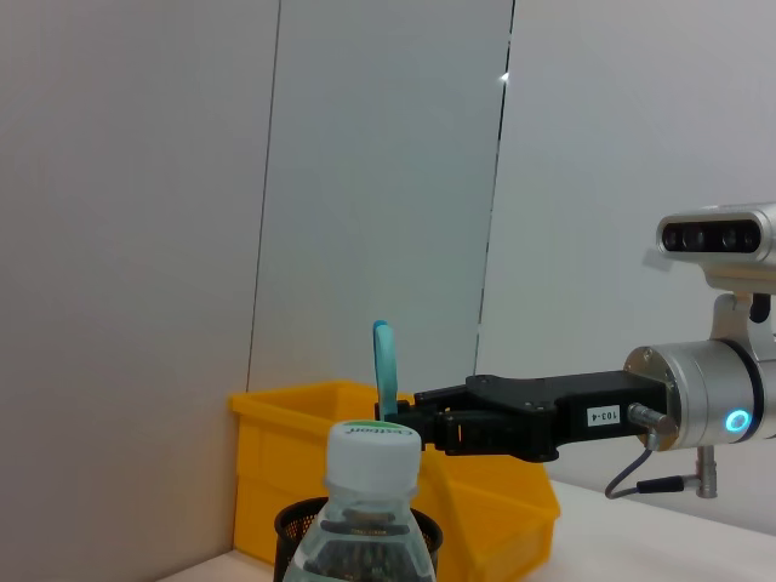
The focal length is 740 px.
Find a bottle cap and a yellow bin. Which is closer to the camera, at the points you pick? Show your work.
Bottle cap: at (372, 457), depth ≈ 23.4 cm
Yellow bin: at (491, 503), depth ≈ 57.0 cm
Depths: 23.4 < 57.0
Closer: bottle cap
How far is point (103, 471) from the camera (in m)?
0.467
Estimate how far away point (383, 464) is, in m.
0.234
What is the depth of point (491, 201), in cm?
90.1
